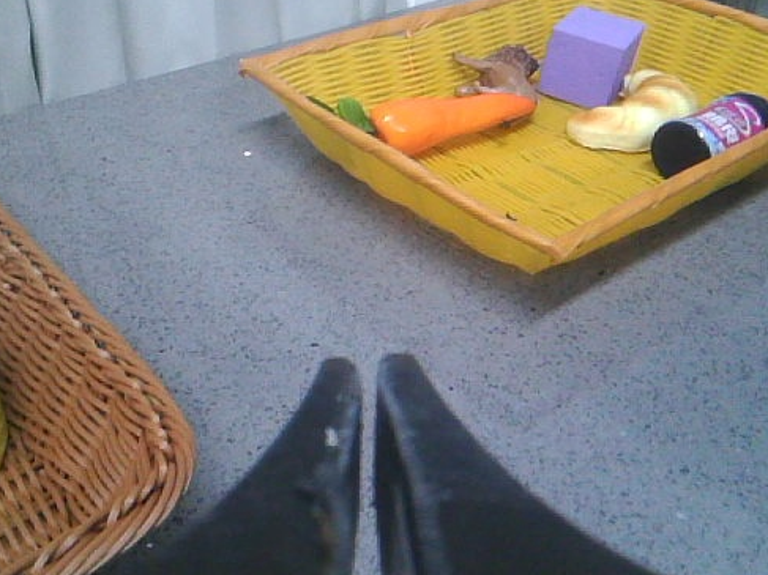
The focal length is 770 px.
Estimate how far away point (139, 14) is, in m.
0.655
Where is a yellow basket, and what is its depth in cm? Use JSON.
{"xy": [530, 197], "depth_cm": 52.5}
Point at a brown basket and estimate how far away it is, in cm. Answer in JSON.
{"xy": [100, 460], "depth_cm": 29.9}
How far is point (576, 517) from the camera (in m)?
0.329
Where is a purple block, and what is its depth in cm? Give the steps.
Pixel: (593, 43)
Edges: (576, 102), (603, 12)
Apparent size = √((603 − 576)² + (102 − 12)²) = 94 px
True size ≈ 7.8 cm
Depth = focal length × true size / apparent size = 770 × 7.8 / 94 = 63.9 cm
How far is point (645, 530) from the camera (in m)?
0.326
